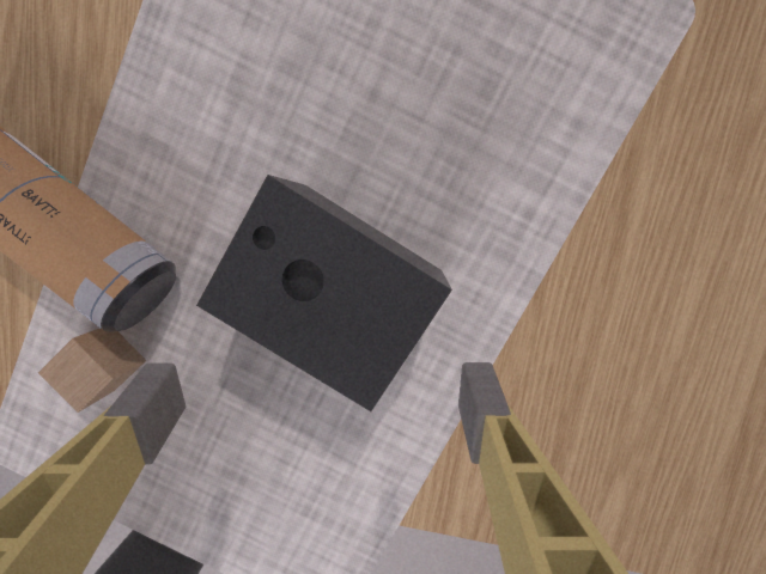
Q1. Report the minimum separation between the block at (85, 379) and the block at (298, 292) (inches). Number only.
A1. 4

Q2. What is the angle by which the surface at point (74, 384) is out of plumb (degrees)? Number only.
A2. 90

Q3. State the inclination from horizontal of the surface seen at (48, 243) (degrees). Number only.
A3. 13

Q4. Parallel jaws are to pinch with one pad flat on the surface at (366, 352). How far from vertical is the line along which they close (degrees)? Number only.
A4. 0

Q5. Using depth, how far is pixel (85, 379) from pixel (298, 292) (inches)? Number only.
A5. 6

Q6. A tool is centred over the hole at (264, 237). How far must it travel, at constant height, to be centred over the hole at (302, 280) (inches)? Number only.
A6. 1

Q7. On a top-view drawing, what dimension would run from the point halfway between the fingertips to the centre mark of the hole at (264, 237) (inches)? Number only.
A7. 2

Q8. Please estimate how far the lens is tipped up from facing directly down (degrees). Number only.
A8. 10

